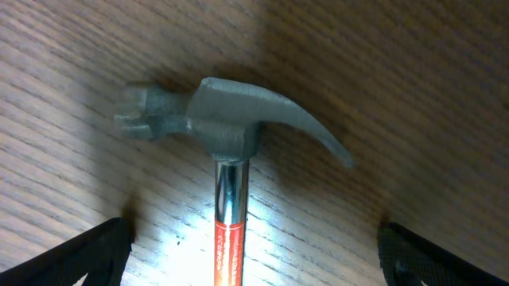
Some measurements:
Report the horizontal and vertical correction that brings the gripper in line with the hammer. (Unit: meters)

left 0.009 meters / up 0.048 meters

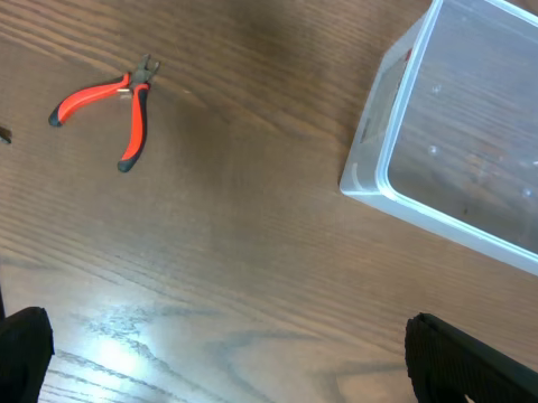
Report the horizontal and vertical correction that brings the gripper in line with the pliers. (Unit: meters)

left 0.089 meters / up 0.023 meters

